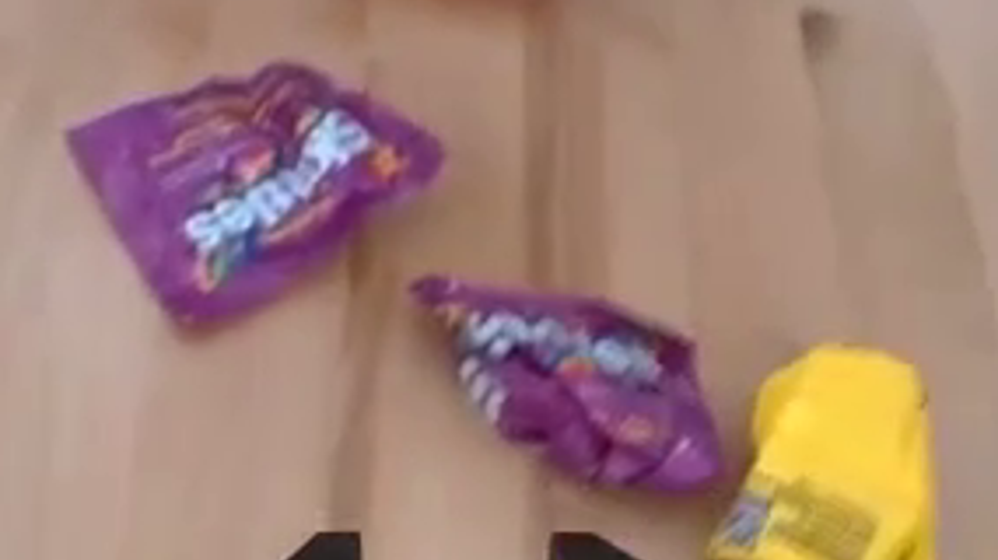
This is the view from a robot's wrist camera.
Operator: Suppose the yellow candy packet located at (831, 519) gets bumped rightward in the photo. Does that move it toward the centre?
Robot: no
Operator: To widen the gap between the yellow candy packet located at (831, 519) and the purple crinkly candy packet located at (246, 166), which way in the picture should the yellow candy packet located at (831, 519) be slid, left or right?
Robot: right
